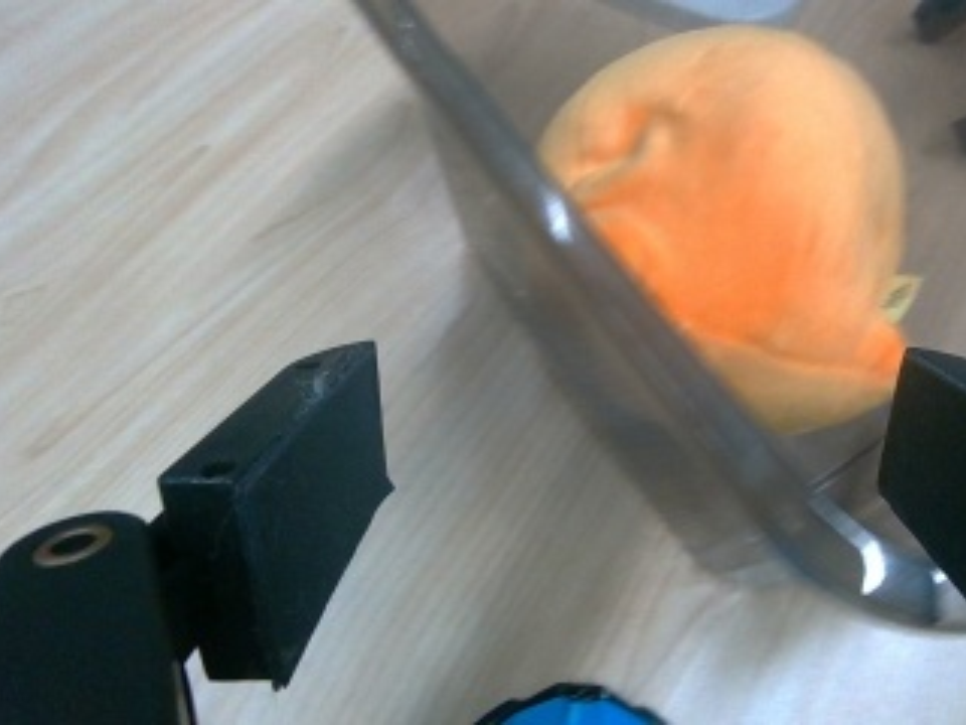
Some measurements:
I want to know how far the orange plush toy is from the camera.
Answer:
approximately 6.5 inches
